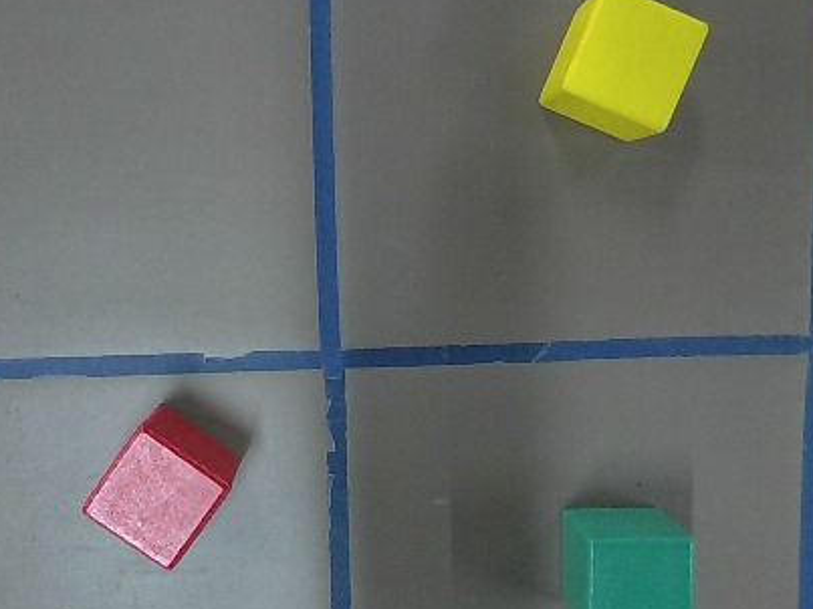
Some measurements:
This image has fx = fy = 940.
### Judging from the image, how far is the green block @ (x=630, y=557) from the yellow block @ (x=630, y=49)? Tell me briefly.
Around 0.223 m, point to point.

### Any idea how wide the red block @ (x=172, y=472) is? Tell me briefly.
Looks like 0.049 m.

### Guess how far the yellow block @ (x=630, y=49) is from the lens. Tell me briefly.
0.398 m, roughly.

